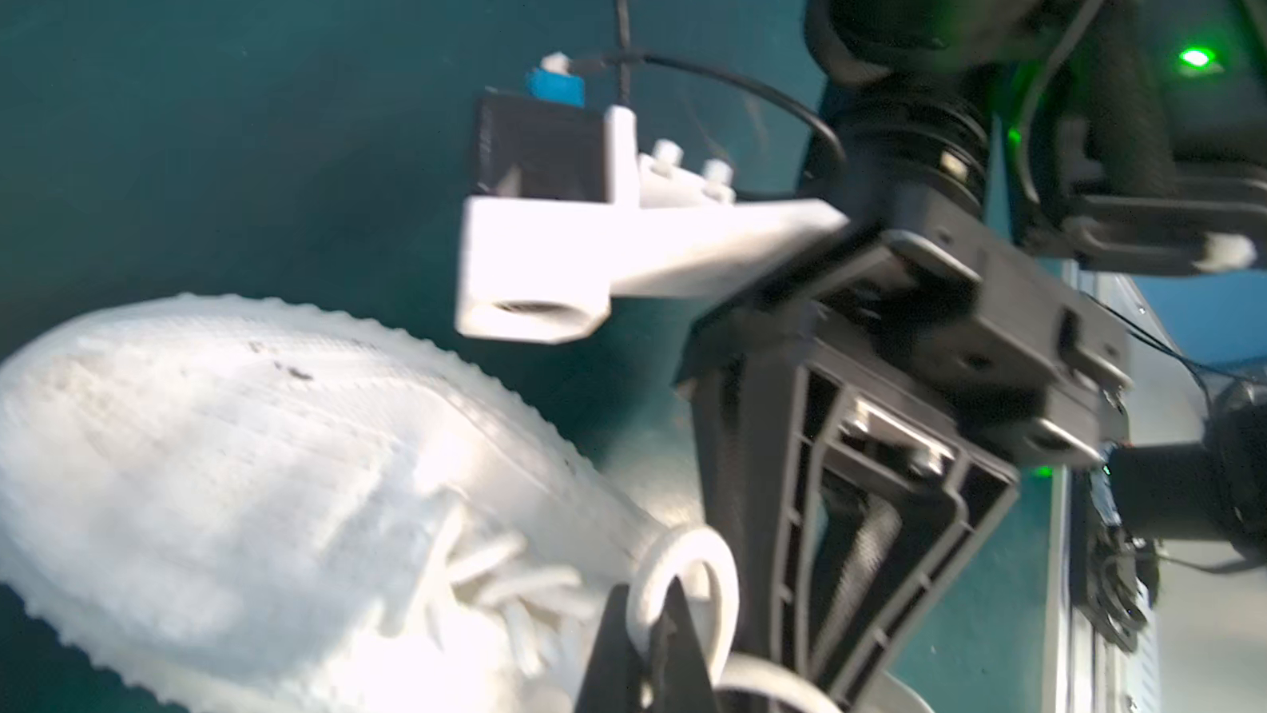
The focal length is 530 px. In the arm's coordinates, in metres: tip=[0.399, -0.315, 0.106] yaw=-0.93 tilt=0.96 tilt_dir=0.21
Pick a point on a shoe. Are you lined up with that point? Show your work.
Shoe: at (302, 526)
Going straight down, the gripper lands at: (533, 574)
Offset right in the image ≈ -0.051 m
Offset up in the image ≈ 0.010 m
Image right, in the arm's axes = (cos(yaw), sin(yaw)) = (cos(-0.93), sin(-0.93)) = (0.598, -0.802)
Image up, in the arm's axes = (-sin(yaw), cos(yaw)) = (0.802, 0.598)
Move = offset right * image right + offset up * image up = -0.051 * (0.598, -0.802) + 0.010 * (0.802, 0.598) = (-0.022, 0.047) m
Target = tip + move = (0.399, -0.315) + (-0.022, 0.047) = (0.377, -0.268) m
Distance to move = sqrt((-0.022)^2 + 0.047^2) = 0.052 m
Lined up (within 0.02 m)? 0.052 >= 0.02, so no
